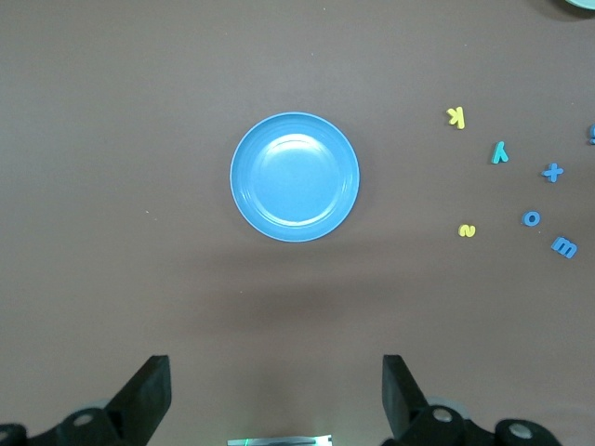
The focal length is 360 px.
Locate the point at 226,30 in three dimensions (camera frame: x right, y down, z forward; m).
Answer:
(-0.110, -0.294, 0.533)

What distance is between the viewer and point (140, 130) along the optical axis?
55.9cm

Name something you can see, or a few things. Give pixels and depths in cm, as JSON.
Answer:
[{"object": "blue plate", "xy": [295, 177], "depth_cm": 56.7}]

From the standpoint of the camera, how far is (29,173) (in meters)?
0.571

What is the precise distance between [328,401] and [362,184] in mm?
392

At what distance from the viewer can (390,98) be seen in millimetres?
552

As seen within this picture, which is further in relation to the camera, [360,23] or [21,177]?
[21,177]

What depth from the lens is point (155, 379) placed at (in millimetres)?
135

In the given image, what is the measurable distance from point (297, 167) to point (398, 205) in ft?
0.568

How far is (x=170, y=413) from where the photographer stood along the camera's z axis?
0.650 meters

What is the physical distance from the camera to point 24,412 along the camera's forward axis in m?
0.647

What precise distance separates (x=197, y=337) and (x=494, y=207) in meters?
0.544

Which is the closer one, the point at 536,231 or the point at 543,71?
the point at 543,71

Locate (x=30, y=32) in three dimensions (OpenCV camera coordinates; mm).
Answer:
(-401, -290, 532)

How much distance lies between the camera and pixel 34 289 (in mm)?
606

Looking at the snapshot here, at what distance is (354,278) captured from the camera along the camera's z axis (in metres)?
0.604

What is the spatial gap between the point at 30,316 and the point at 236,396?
15.07 inches
